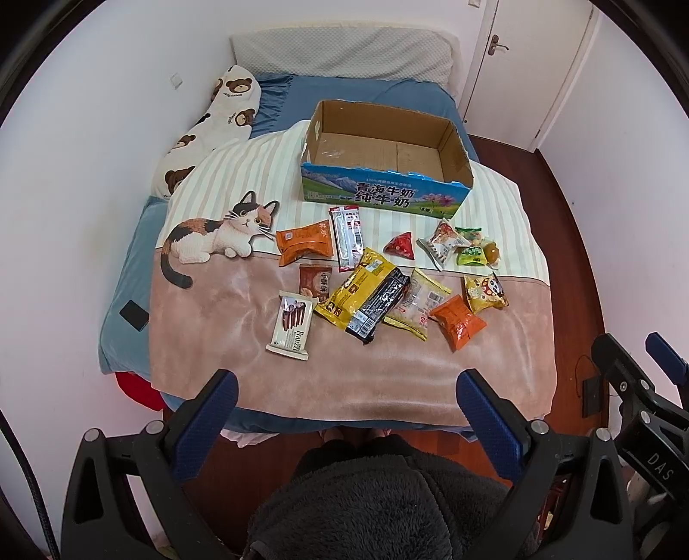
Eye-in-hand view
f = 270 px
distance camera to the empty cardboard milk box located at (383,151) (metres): 0.619
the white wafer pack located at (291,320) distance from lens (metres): 0.493
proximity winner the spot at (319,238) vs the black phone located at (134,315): spot at (319,238)
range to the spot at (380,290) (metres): 0.504
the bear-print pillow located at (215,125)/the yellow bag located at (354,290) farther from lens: bear-print pillow
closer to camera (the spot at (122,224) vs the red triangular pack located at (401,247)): red triangular pack located at (401,247)
